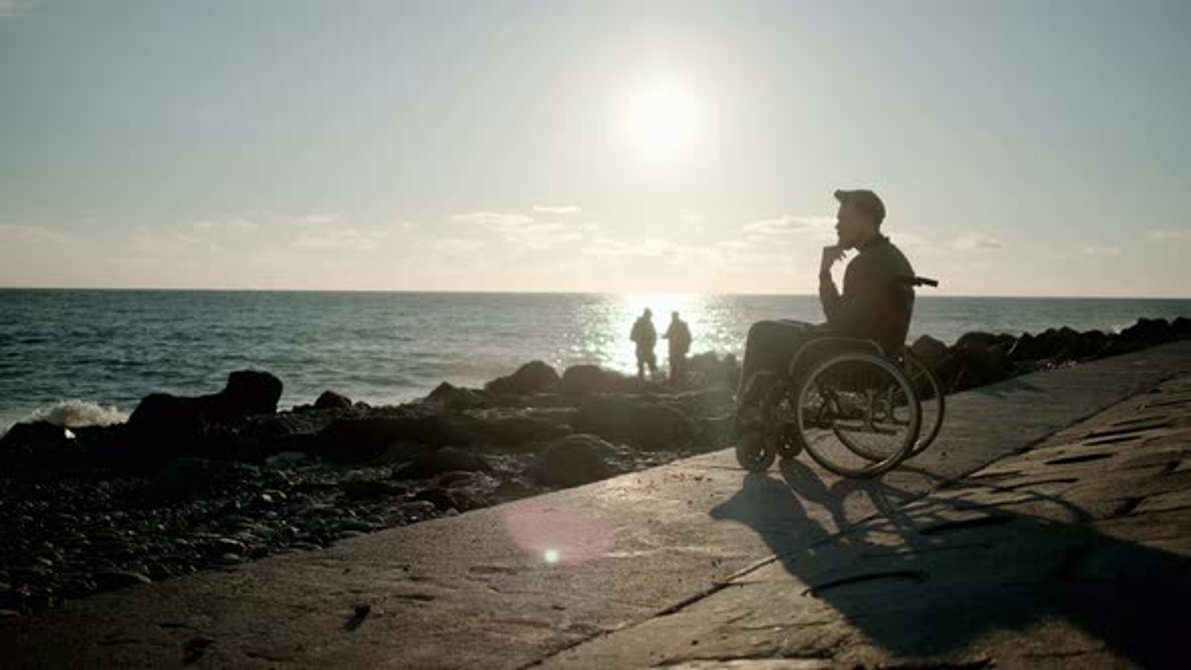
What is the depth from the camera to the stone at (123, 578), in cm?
380.0
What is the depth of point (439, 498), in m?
5.61
